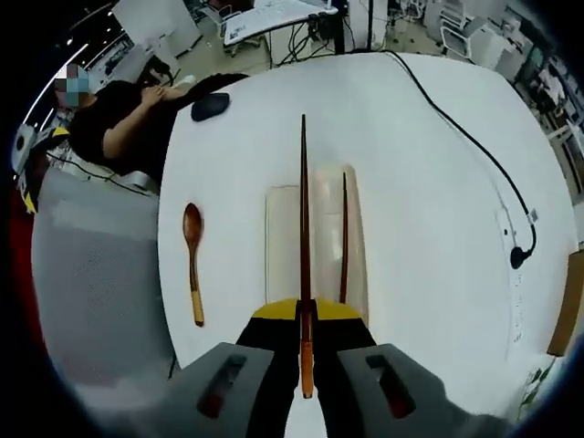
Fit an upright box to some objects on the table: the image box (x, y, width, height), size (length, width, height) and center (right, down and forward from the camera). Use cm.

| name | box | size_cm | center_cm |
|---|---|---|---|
| wooden spoon | [183, 203, 21, 124] | [17.9, 3.2, 1.8] | [-14.3, 6.7, 24.6] |

